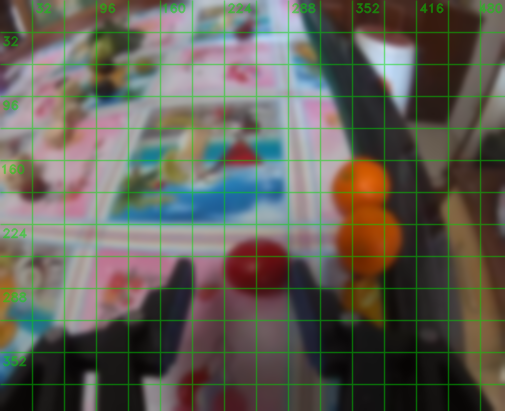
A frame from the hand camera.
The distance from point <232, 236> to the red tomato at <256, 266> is 40 mm.
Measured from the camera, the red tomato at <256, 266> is 124 mm away.
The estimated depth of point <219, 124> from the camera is 220 mm.
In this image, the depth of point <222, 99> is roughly 242 mm.
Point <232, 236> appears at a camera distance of 161 mm.
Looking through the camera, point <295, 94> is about 239 mm away.
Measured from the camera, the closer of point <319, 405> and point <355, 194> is point <319, 405>.
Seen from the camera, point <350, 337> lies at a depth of 70 mm.
